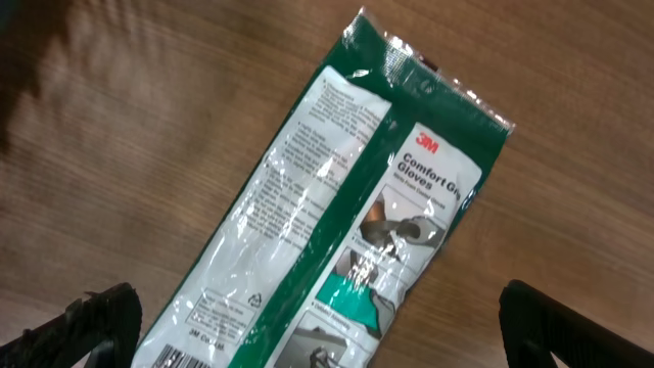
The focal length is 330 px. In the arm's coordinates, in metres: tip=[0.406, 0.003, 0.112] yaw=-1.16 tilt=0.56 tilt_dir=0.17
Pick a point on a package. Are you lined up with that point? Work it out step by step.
Package: pixel (366, 180)
Going straight down, the gripper lands at: (299, 254)
Gap right in the image ≈ 0.044 m
Gap up in the image ≈ 0.048 m
Image right, in the arm's axes = (cos(yaw), sin(yaw)) = (cos(-1.16), sin(-1.16)) = (0.399, -0.917)
Image up, in the arm's axes = (-sin(yaw), cos(yaw)) = (0.917, 0.399)
Move = gap right * image right + gap up * image up = 0.044 * (0.399, -0.917) + 0.048 * (0.917, 0.399) = (0.062, -0.021) m
New position = tip + move = (0.406, 0.003) + (0.062, -0.021) = (0.468, -0.018) m
Distance to move = sqrt(0.062^2 + (-0.021)^2) = 0.065 m
Lined up (within 0.02 m)? 0.065 >= 0.02, so no
